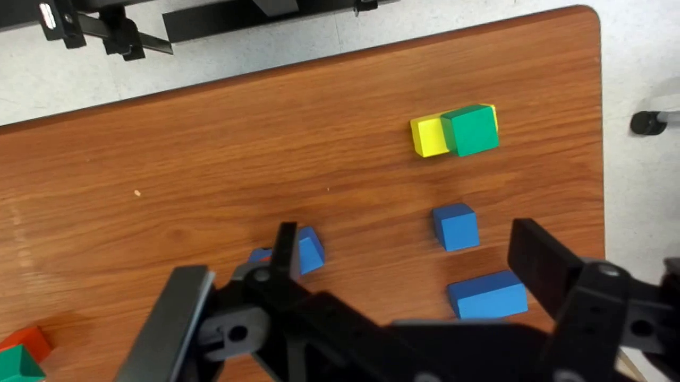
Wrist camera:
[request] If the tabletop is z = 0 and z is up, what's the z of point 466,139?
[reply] It's 2.1in up.
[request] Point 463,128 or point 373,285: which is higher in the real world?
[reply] Point 463,128 is higher.
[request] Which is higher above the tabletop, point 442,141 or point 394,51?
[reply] Point 442,141 is higher.
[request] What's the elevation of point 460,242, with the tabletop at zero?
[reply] It's 1.0in up.
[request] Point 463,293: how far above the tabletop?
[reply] It's 0.6in up.
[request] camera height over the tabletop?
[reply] It's 13.1in up.
